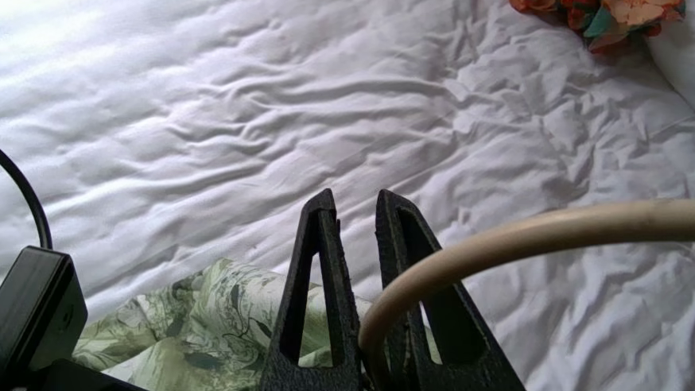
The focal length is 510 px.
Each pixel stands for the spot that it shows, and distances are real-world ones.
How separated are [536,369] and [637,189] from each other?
30.7 centimetres

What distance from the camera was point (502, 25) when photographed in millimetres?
819

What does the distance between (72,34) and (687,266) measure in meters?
0.858

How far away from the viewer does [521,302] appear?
60.3cm

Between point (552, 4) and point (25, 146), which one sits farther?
point (552, 4)

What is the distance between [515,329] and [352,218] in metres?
0.228

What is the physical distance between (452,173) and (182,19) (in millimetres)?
428

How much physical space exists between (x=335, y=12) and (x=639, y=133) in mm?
476

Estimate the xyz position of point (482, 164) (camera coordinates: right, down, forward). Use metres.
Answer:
(0.176, -0.040, 0.687)

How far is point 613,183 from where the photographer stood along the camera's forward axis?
707 millimetres

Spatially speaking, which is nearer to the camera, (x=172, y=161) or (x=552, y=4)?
(x=172, y=161)

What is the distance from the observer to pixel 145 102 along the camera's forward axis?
0.647 meters

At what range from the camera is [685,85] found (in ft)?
2.566

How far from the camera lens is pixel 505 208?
2.166 ft

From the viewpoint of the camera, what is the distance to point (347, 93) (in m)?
0.706

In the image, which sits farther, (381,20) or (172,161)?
(381,20)

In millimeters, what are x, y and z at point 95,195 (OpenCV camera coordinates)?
(-296, -1, 581)

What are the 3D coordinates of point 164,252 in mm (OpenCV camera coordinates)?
(-209, 64, 564)

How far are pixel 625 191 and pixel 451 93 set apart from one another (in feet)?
0.888

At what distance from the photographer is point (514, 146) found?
708 mm

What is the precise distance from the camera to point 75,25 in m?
0.678
